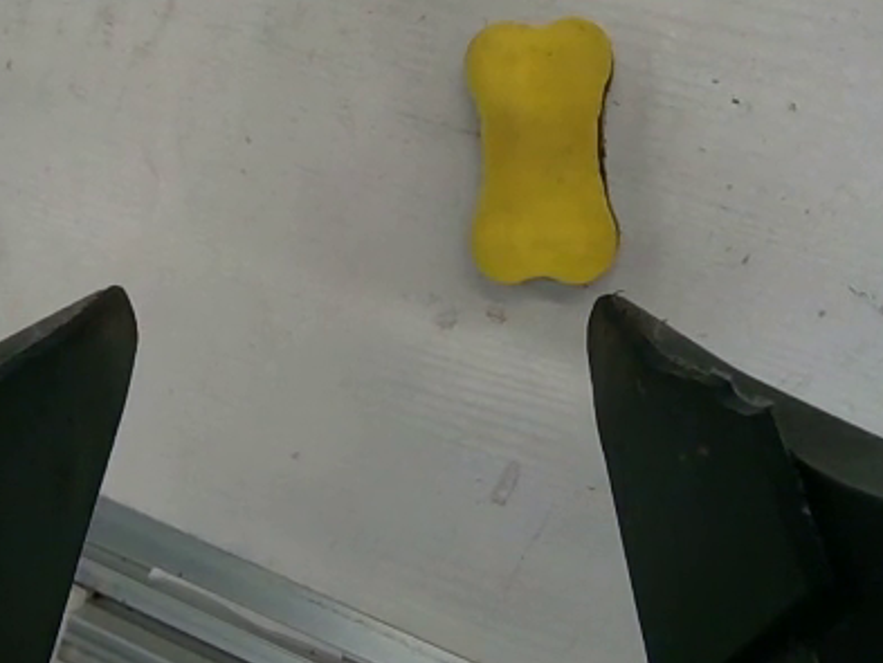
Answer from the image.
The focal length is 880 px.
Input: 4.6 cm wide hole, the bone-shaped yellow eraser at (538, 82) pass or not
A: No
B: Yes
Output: B
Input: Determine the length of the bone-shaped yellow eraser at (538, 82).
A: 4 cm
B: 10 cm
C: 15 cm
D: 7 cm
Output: D
